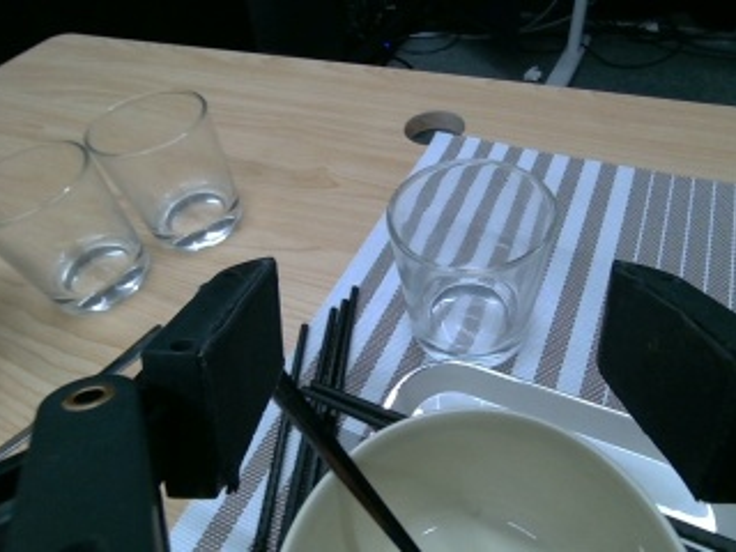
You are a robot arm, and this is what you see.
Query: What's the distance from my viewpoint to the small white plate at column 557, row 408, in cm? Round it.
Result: 23 cm
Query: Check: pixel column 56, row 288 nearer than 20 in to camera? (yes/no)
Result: yes
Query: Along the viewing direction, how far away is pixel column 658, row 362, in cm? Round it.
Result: 8 cm
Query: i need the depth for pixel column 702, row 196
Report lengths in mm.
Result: 312 mm
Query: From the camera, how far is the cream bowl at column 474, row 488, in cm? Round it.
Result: 19 cm
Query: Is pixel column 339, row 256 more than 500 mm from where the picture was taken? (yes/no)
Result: no
